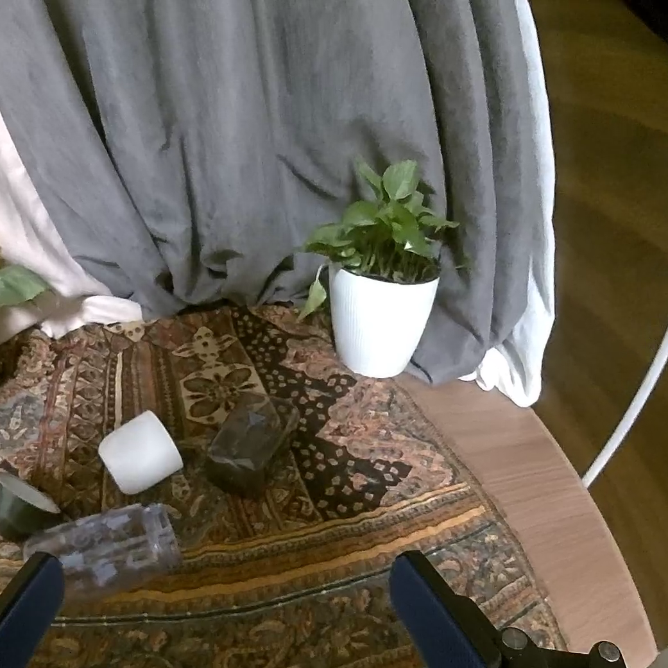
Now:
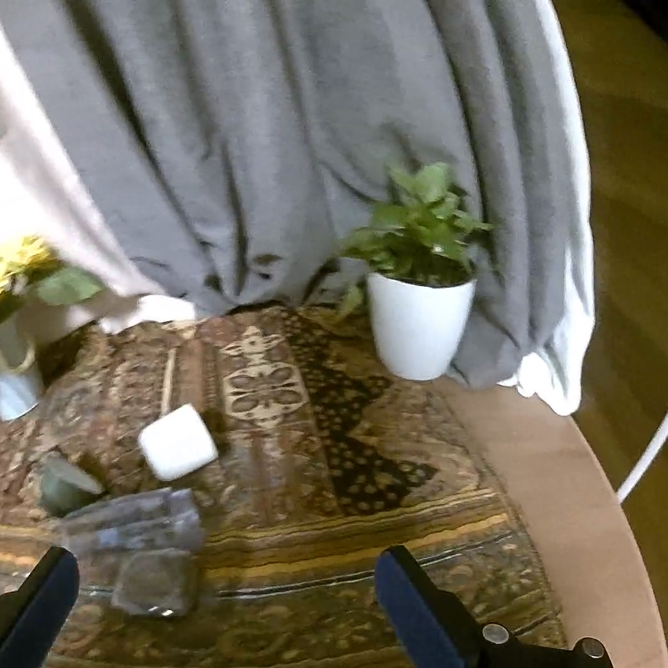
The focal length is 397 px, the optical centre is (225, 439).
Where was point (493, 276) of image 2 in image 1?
[457, 273]
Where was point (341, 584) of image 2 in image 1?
[332, 592]
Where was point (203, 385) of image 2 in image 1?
[157, 390]
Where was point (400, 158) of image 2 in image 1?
[367, 156]
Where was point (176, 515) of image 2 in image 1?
[150, 532]
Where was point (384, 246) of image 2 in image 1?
[352, 242]
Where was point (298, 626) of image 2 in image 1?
[294, 640]
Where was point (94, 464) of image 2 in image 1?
[46, 481]
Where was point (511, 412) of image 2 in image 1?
[473, 406]
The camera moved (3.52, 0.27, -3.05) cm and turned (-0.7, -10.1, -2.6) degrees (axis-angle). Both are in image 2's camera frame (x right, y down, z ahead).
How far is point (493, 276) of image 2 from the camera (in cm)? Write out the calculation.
Match in image 1: (457, 273)
Lens distortion: too large to triangulate
Depth by eye ≈ 36.9 cm
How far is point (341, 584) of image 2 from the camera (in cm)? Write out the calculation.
Match in image 1: (332, 592)
Lens distortion: too large to triangulate
Depth by eye ≈ 31.8 cm
